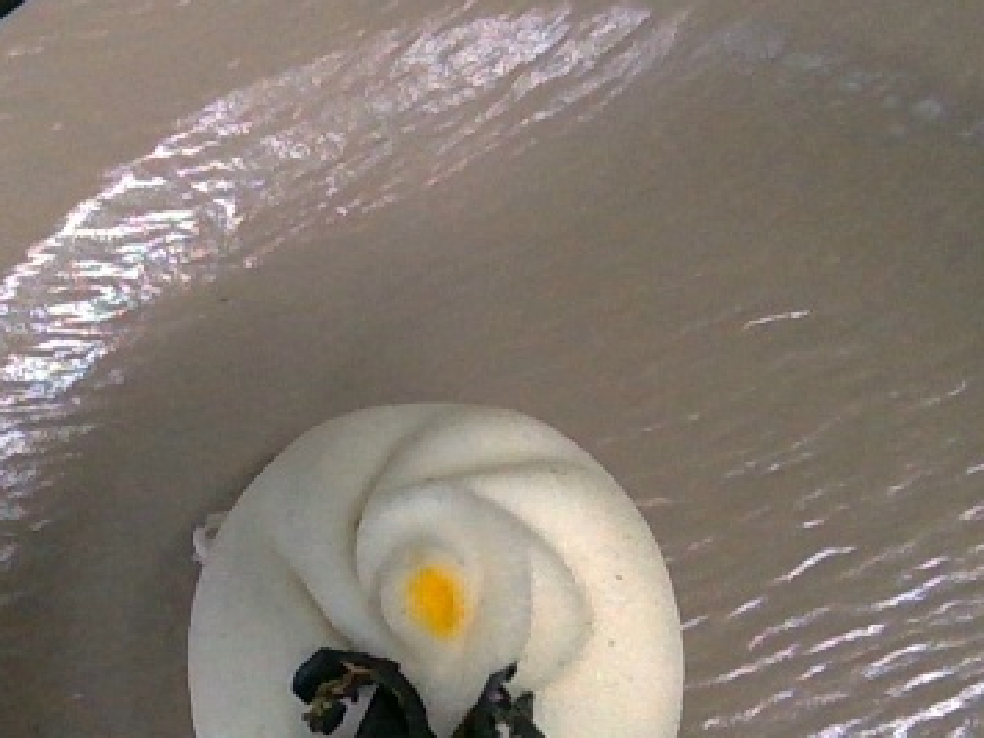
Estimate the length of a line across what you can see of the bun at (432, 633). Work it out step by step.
True size ≈ 5.3 cm
Edge pixels: (188, 667), (675, 601)
Apparent size = √((675 - 188)² + (667 - 601)²) = 491 px
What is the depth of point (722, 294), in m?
0.139
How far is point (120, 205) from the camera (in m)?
0.157
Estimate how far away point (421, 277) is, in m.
0.154
